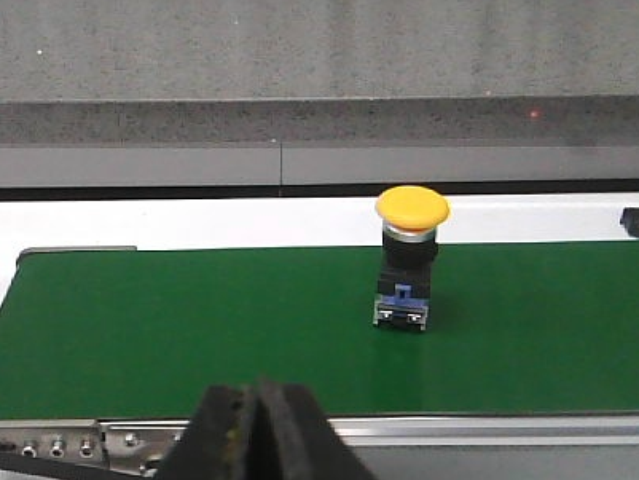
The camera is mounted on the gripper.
Determine whether the spot at pixel (131, 324) or the spot at pixel (604, 131) is closer to the camera. Use a full sentence. Answer: Comparing the spot at pixel (131, 324) with the spot at pixel (604, 131), the nearer to the camera is the spot at pixel (131, 324).
Please identify which of the spot at pixel (501, 305) and the spot at pixel (112, 42) is nearest the camera. Use a full sentence. Answer: Between the spot at pixel (112, 42) and the spot at pixel (501, 305), the nearer to the camera turns out to be the spot at pixel (501, 305).
how far is the spot at pixel (501, 305) from the spot at pixel (480, 404) in real life
Measure in centimeters. Use a full sentence. Answer: A straight line from the spot at pixel (480, 404) to the spot at pixel (501, 305) would be 8.3cm long.
The spot at pixel (341, 340) nearer to the lens than the spot at pixel (278, 37)? Answer: yes
